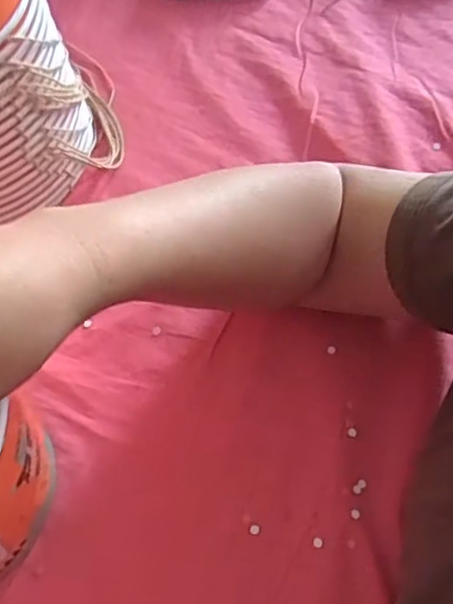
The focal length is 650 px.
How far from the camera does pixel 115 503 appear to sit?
38.0 centimetres

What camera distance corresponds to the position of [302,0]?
56.8cm

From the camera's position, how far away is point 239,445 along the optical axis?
1.295 feet

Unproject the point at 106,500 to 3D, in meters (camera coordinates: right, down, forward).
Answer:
(-0.070, 0.116, 0.382)

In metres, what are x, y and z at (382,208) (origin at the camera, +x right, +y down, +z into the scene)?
(0.086, -0.051, 0.356)

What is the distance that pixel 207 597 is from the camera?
0.356 m

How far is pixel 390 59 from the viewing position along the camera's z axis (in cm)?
52.9

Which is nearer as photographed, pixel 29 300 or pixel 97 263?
pixel 29 300

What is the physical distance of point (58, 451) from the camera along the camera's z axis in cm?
39.7

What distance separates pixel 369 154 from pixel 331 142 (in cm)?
3.0

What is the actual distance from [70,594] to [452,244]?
0.276 metres

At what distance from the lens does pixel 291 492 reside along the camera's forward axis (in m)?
0.382

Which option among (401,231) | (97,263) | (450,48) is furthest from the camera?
(450,48)

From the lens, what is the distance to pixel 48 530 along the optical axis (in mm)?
378

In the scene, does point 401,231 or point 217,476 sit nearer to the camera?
point 401,231

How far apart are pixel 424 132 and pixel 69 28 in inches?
11.96

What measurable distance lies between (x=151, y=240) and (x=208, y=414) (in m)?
0.163

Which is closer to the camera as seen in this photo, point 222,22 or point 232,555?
point 232,555

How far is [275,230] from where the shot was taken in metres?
0.334

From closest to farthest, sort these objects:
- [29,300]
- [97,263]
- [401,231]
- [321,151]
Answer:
[29,300]
[97,263]
[401,231]
[321,151]

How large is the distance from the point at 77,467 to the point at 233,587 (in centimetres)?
11.6

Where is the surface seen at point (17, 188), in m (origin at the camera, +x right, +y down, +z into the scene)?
(-0.142, -0.077, 0.445)
